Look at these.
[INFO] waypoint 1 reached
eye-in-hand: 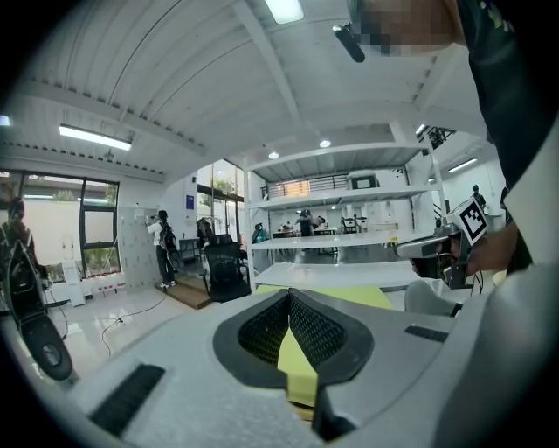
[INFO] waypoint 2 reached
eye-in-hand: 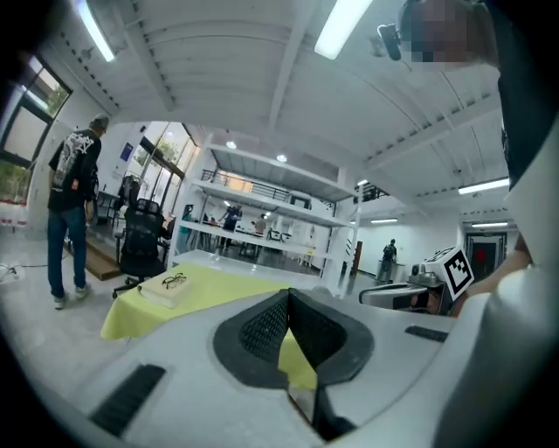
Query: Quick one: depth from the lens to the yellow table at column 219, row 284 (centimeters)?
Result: 65 cm
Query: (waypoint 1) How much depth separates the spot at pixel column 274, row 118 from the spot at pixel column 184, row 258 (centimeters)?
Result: 144 cm
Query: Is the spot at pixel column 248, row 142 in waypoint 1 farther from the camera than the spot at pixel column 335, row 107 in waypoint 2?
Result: yes
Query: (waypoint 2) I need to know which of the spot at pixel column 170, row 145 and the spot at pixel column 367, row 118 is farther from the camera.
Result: the spot at pixel column 170, row 145
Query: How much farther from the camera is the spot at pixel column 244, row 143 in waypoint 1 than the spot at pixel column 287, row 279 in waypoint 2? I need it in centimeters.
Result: 52 cm
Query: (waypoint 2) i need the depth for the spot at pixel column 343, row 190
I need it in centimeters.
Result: 154 cm
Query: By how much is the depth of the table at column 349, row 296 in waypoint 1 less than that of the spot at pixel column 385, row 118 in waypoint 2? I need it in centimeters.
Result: 55 cm
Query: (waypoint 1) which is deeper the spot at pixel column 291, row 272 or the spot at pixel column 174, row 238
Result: the spot at pixel column 174, row 238
